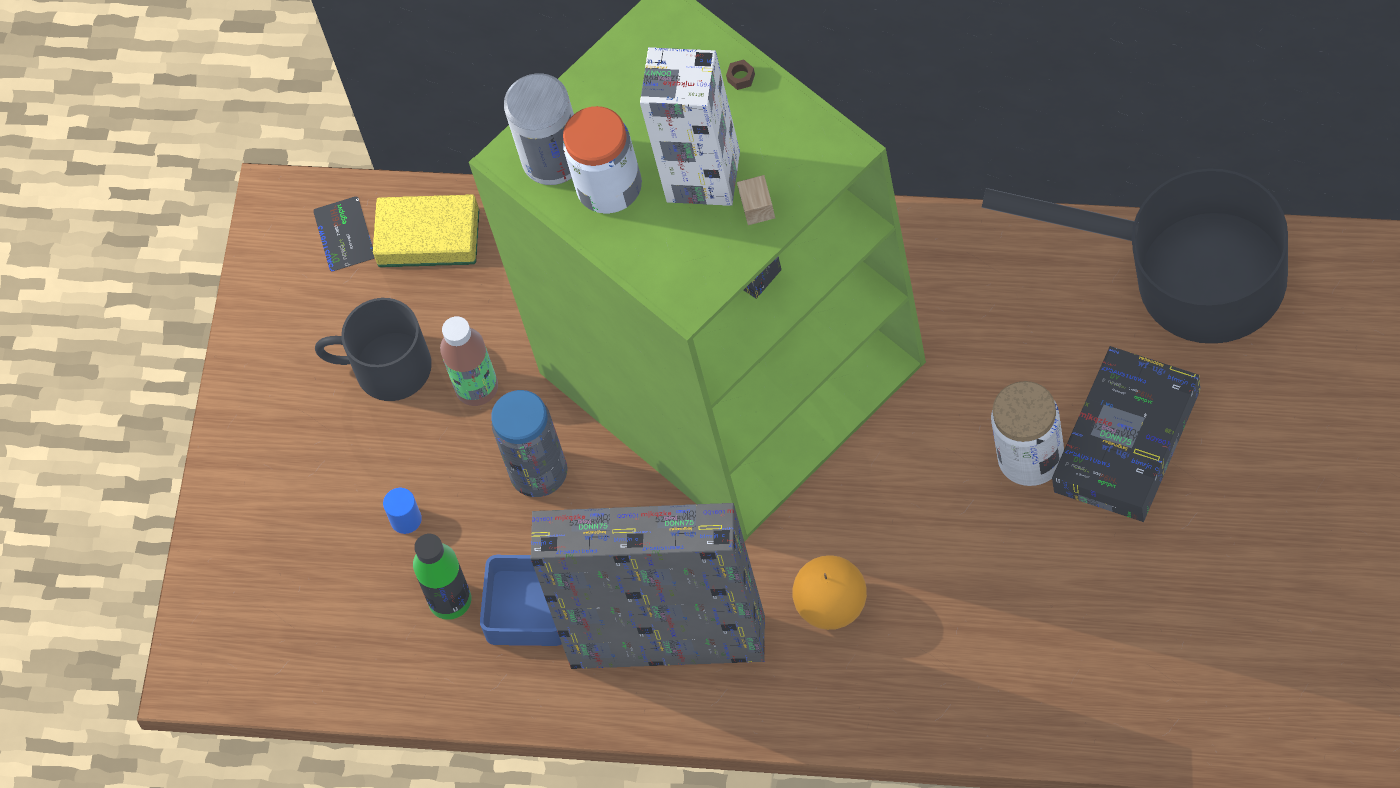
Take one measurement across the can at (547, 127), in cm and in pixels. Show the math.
Physical span: about 5.7 cm
Edges: (513, 138), (566, 122)
Apparent span = sqrt((566 - 513)^2 + (138 - 122)^2) = 55 px
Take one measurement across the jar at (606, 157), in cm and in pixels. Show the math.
Physical span: about 6.8 cm
Edges: (569, 169), (633, 150)
Apparent span = sqrt((633 - 569)^2 + (169 - 150)^2) = 67 px
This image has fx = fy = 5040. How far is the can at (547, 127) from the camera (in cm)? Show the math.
Distance = focal length * physical span / apparent span = 5040 * 5.7 / 55 = 522.3 cm
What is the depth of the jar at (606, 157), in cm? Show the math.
Distance = focal length * physical span / apparent span = 5040 * 6.8 / 67 = 511.5 cm
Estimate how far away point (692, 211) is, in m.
5.147
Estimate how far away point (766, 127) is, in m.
5.181
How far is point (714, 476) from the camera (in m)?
5.389
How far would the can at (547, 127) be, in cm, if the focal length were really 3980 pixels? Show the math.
Distance = focal length * physical span / apparent span = 3980 * 5.7 / 55 = 412.5 cm
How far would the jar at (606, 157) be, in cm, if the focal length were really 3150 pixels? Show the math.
Distance = focal length * physical span / apparent span = 3150 * 6.8 / 67 = 319.7 cm
